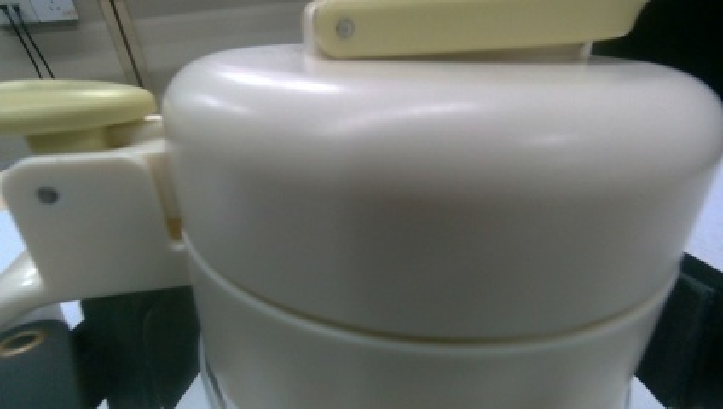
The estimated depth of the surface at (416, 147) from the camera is 4.2 centimetres.
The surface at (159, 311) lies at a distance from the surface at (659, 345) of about 8.8 centimetres.
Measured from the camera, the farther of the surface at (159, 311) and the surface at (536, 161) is the surface at (159, 311).
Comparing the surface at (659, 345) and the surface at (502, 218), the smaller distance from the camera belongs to the surface at (502, 218).
